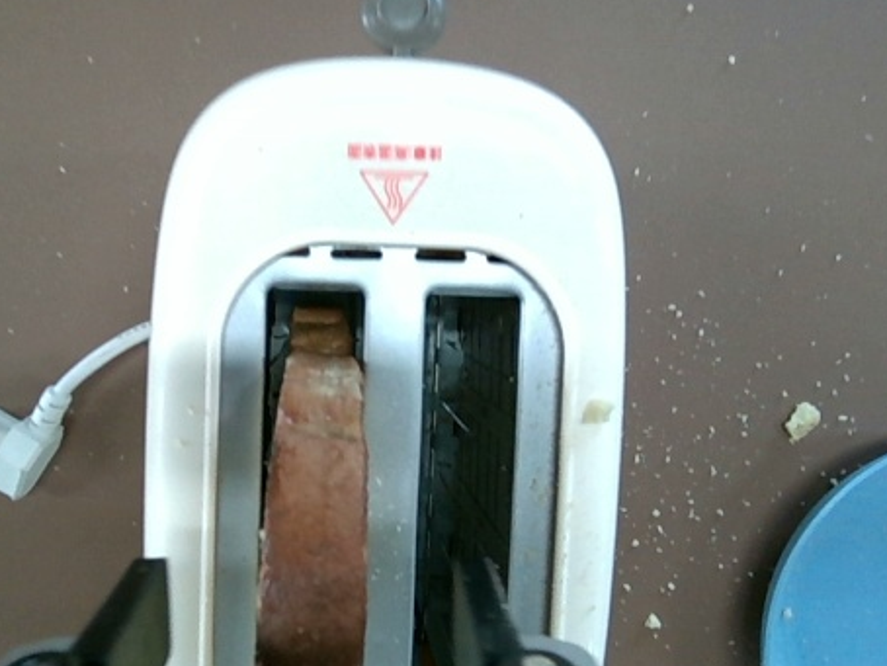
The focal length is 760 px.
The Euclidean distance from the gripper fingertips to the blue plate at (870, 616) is 35 cm.
